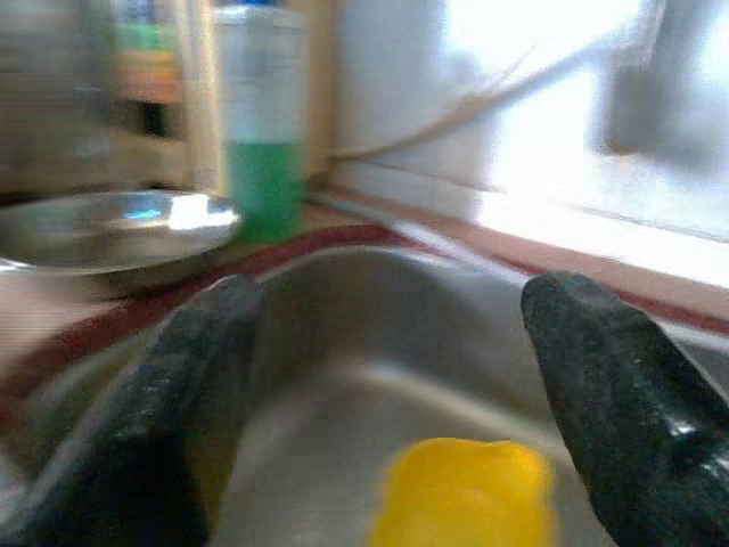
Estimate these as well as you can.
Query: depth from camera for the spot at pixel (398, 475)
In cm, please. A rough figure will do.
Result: Somewhere near 30 cm.
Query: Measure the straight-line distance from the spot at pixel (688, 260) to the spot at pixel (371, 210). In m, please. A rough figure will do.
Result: Around 0.26 m, point to point.
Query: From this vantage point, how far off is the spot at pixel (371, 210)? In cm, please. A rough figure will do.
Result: Close to 43 cm.
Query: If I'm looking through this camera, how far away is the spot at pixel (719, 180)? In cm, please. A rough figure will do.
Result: Close to 34 cm.
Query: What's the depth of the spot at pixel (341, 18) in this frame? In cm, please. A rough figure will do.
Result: Somewhere near 46 cm.
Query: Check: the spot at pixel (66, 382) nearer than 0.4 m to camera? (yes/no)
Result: yes
